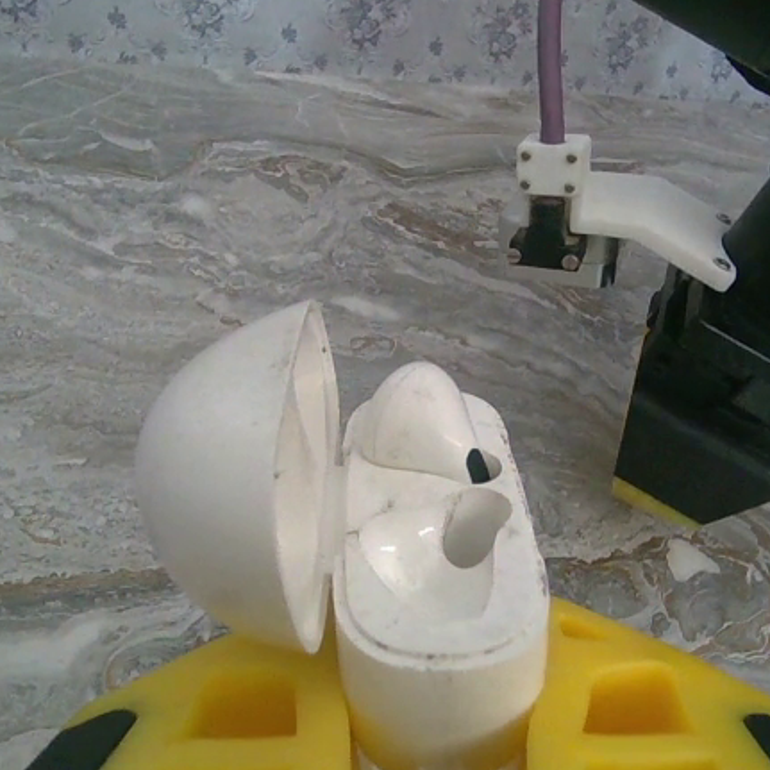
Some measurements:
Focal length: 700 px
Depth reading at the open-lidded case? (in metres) About 0.072 m
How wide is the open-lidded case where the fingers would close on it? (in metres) About 0.045 m
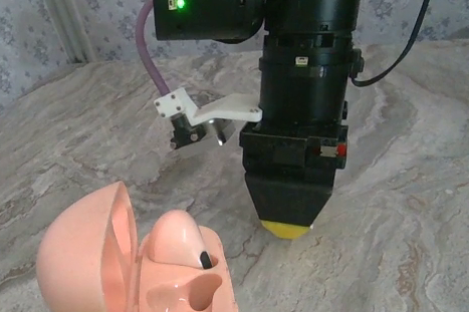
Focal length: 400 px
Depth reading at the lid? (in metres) About 0.069 m
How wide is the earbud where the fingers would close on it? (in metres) About 0.013 m
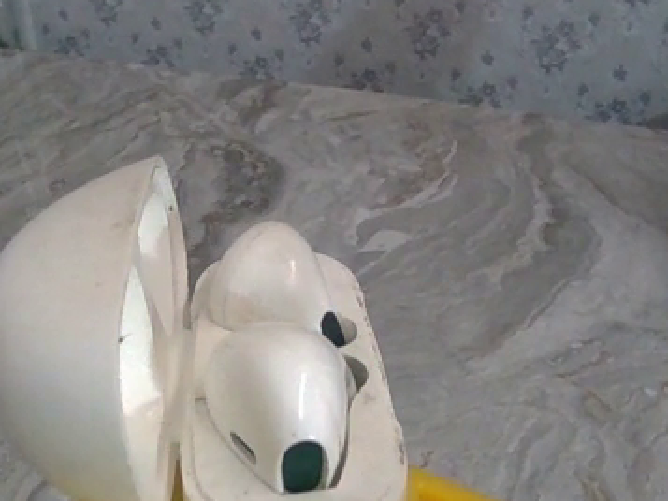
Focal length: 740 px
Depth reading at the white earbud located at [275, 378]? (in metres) About 0.063 m
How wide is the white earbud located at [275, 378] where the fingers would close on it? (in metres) About 0.013 m
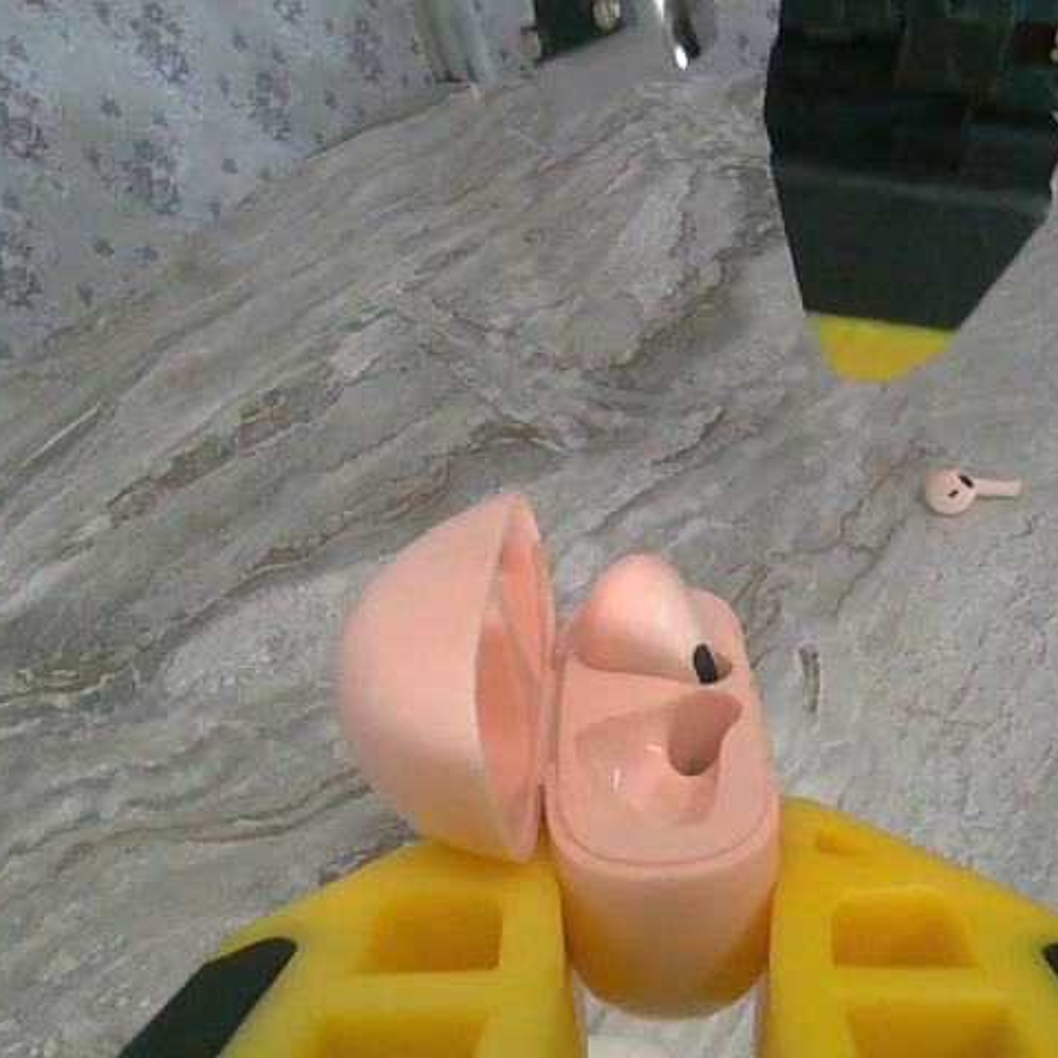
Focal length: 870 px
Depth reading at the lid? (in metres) About 0.071 m
